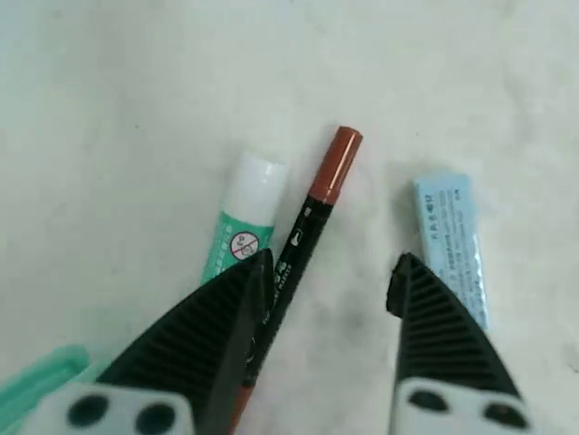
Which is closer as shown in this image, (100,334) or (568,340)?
(568,340)

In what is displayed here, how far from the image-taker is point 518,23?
0.136 meters

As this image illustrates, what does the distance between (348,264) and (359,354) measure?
3.4cm

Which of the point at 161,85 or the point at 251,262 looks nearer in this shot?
the point at 251,262

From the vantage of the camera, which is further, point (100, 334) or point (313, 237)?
point (100, 334)

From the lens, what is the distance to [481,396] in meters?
0.078

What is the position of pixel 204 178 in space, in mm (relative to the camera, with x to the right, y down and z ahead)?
(-34, -15, 167)

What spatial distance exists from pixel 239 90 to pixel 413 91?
64mm

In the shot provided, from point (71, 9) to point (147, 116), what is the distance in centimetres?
5.6

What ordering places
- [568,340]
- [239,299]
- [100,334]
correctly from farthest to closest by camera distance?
[100,334], [568,340], [239,299]

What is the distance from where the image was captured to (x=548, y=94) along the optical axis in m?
0.135

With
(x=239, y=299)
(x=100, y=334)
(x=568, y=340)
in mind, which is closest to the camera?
(x=239, y=299)

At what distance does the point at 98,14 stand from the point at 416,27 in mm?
125

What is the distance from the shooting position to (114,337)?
0.182m

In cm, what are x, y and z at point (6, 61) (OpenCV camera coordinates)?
(-12.3, -6.8, 18.4)

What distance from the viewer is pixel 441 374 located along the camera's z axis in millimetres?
86

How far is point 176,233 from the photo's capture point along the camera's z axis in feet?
0.562

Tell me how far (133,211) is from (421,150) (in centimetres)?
11.6

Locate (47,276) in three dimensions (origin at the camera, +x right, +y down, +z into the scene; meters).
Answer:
(-0.107, 0.026, 0.189)

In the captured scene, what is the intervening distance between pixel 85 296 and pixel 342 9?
0.156 meters

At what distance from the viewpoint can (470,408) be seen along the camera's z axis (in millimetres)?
74

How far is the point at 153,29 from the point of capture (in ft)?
0.546

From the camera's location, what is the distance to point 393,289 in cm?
12.5
